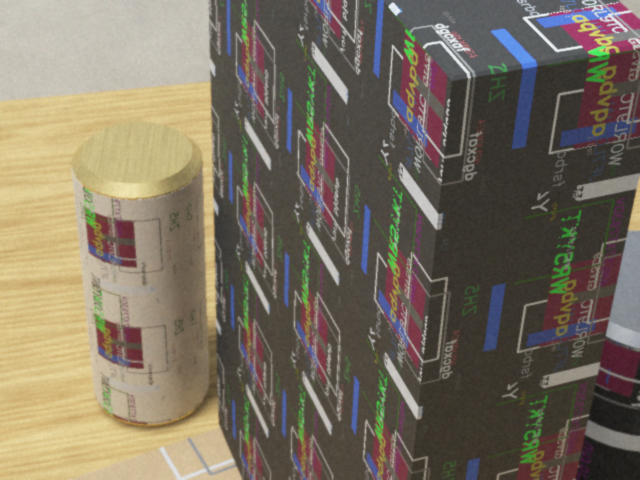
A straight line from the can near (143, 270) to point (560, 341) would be 24 centimeters long.
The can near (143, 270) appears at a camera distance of 55 centimeters.
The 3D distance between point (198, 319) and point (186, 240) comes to 5 centimeters.
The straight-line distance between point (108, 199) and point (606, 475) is 23 centimeters.
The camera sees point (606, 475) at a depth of 54 centimeters.
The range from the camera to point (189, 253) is 56 centimeters.
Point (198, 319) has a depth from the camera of 59 centimeters.
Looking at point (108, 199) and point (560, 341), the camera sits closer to point (560, 341).
